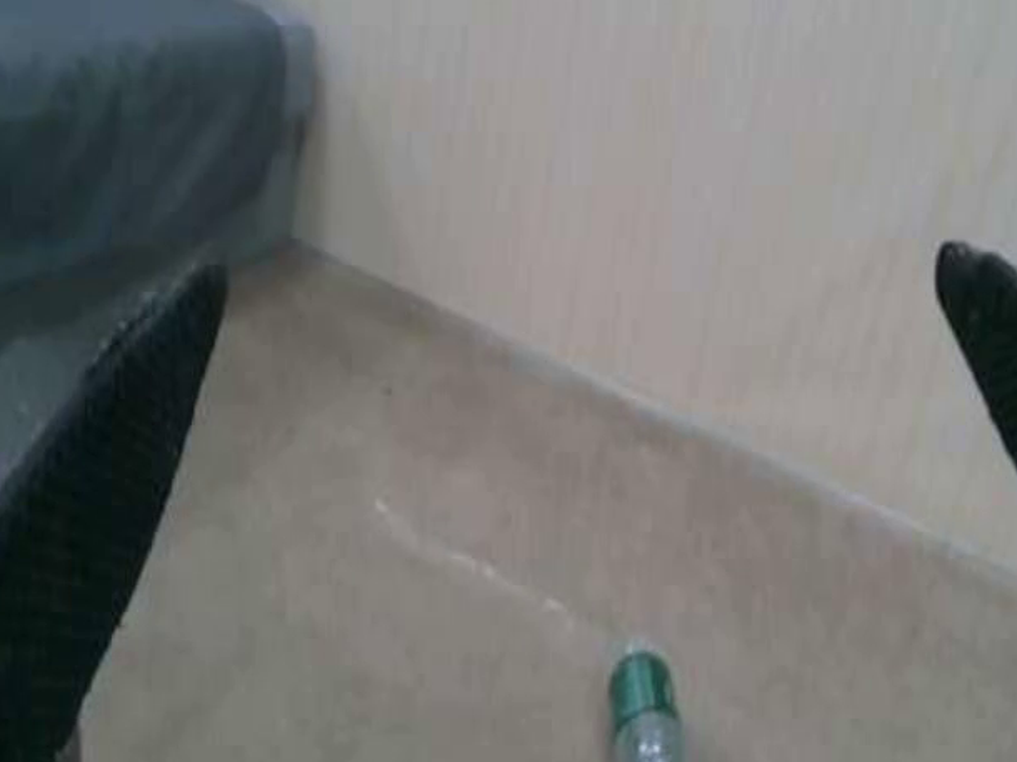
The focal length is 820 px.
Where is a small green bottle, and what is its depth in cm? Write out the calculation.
Pixel: (641, 711)
Edge pixels: (610, 721), (678, 715)
Size in the image = √((678 - 610)² + (721 - 715)²) = 68 px
True size ≈ 5.3 cm
Depth = focal length × true size / size in the image = 820 × 5.3 / 68 = 63.9 cm
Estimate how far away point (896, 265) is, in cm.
102.0
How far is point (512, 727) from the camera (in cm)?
67.3
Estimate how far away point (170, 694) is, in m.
0.628
